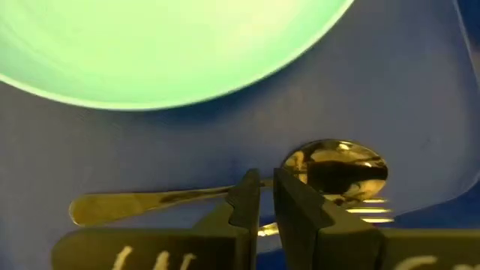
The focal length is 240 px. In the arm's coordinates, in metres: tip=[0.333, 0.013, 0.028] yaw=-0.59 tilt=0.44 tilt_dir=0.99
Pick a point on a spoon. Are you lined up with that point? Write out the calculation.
Spoon: at (335, 165)
Going straight down, the gripper lands at: (259, 172)
Gap right in the image ≈ 0.043 m
Gap up in the image ≈ 0.005 m
Image right, in the arm's axes = (cos(yaw), sin(yaw)) = (cos(-0.59), sin(-0.59)) = (0.831, -0.556)
Image up, in the arm's axes = (-sin(yaw), cos(yaw)) = (0.556, 0.831)
Move = gap right × image right + gap up × image up = 0.043 × (0.831, -0.556) + 0.005 × (0.556, 0.831) = (0.039, -0.020) m
Target = tip + move = (0.333, 0.013) + (0.039, -0.020) = (0.372, -0.007) m
Length of the move = √(0.039² + (-0.020)²) = 0.044 m
Lined up (within 0.02 m)? 0.044 ≥ 0.02, so no
